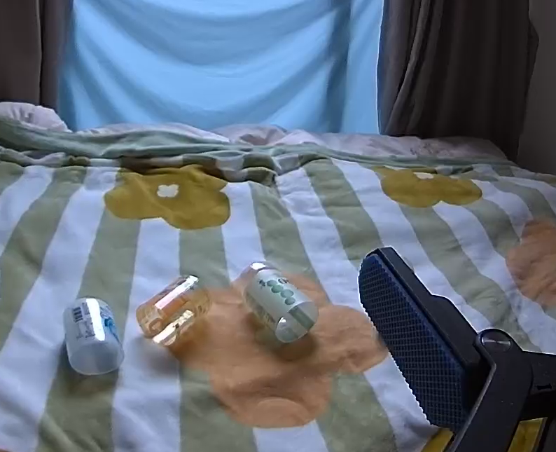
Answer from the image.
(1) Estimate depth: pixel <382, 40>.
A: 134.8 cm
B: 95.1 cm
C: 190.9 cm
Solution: A
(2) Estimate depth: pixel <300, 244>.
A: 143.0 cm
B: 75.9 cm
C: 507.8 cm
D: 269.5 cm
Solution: B
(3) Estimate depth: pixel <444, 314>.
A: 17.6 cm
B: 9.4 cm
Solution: B
